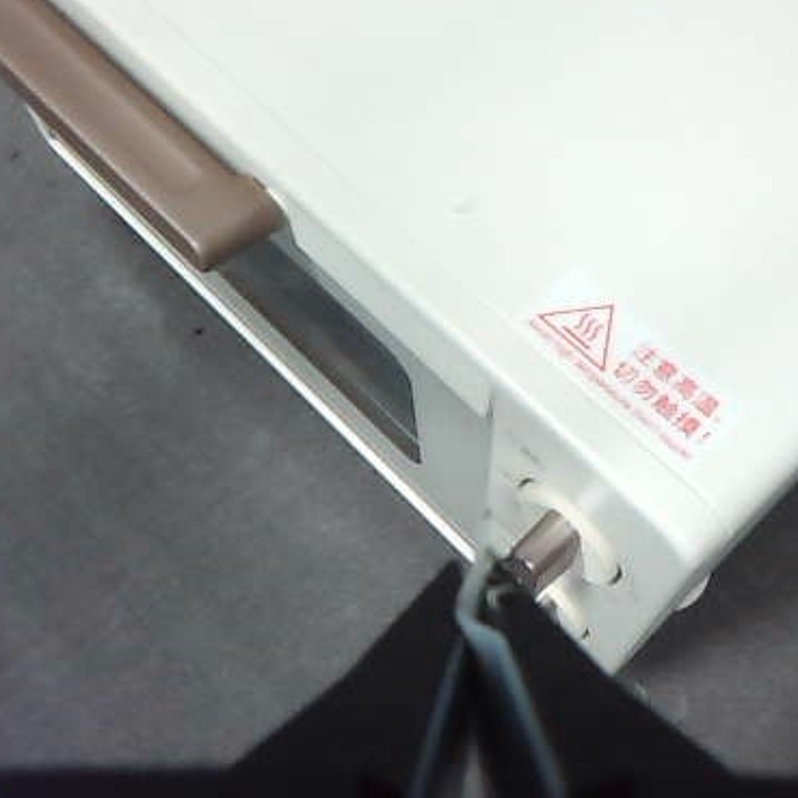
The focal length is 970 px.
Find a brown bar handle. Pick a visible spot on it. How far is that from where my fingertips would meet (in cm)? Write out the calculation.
Where the fingertips would meet: pixel (477, 585), depth ≈ 13.4 cm
Brown bar handle: pixel (213, 210), depth ≈ 25.5 cm
Ahead = object depth - fingertip depth = 25.5 - 13.4 = 12.1 cm
Right of the fingertips ≈ -6.9 cm
Down from the fingertips ≈ -7.5 cm
Total distance = √(ahead² + right² + down²) = √(12.1² + (-6.9)² + (-7.5)²) = 15.8 cm
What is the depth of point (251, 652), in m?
0.393
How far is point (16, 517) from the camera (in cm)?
41.3
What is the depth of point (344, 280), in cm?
26.1
